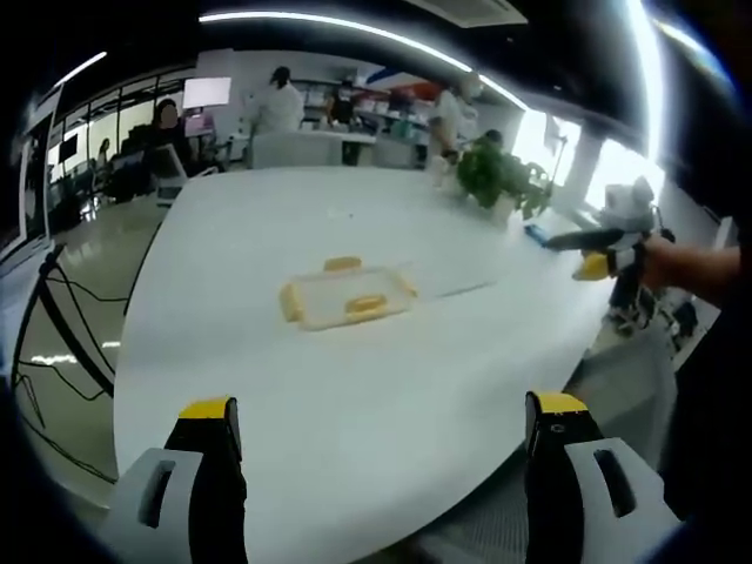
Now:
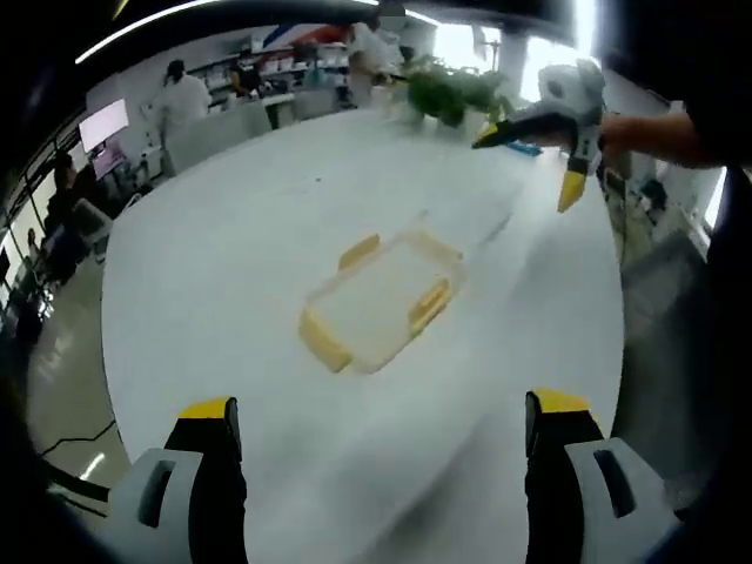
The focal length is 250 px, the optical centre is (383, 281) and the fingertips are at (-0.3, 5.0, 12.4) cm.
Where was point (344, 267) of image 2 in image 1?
[328, 270]
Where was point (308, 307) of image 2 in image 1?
[292, 283]
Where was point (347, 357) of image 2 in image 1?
[298, 316]
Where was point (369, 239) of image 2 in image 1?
[352, 257]
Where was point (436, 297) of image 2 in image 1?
[372, 304]
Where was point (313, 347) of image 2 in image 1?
[283, 304]
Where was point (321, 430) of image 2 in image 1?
[258, 348]
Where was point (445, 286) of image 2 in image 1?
[383, 300]
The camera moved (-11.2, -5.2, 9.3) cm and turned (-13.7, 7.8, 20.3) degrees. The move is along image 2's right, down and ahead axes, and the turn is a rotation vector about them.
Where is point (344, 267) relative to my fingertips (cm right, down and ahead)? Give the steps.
Match in image 1: (328, 270)
Lens distortion: small
Corrected for the turn = (328, 270) rotated by (13.7, -7.8, -20.3) degrees = (278, 236)
Disparity in x = 278 - 344 = -66 px
Pixels from centre = 278 - 383 = -105 px
Depth = (focal length · move right - pixels from centre · move ahead) / disparity = (250 · (-11.2) - (-105) · 9.3) / (-66) = (-2800 - (-976.5)) / (-66) = -1823.5 / (-66) = 27.6 cm
Right of the camera = (x - centre x) · depth / focal length = (344 - 383) · 27.6 / 250 = -4.3 cm
Down from the camera = (y - centre y) · depth / focal length = (267 - 281) · 27.6 / 250 = -1.5 cm
From the fingertips = (right, down, depth) - fingertips = (-4.3, -1.5, 27.6) - (-0.3, 5.0, 12.4) = (-4.0, -6.5, 15.2) cm
Between the fingers? no
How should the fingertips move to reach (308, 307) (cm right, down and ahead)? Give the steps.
Match in image 1: (292, 283)
Lens distortion: small
Corrected for the turn = (292, 283) rotated by (13.7, -7.8, -20.3) degrees = (247, 262)
Disparity in x = 247 - 308 = -61 px
Pixels from centre = 247 - 383 = -136 px
Depth = (focal length · move right - pixels from centre · move ahead) / disparity = (250 · (-11.2) - (-136) · 9.3) / (-61) = (-2800 - (-1264.8)) / (-61) = -1535.2 / (-61) = 25.2 cm
Right of the camera ≈ -7.8 cm
Down from the camera ≈ 2.6 cm
From the fingertips = (right, down, depth) - fingertips = (-7.8, 2.6, 25.2) - (-0.3, 5.0, 12.4) = (-7.5, -2.4, 12.8) cm
Between the fingers? no
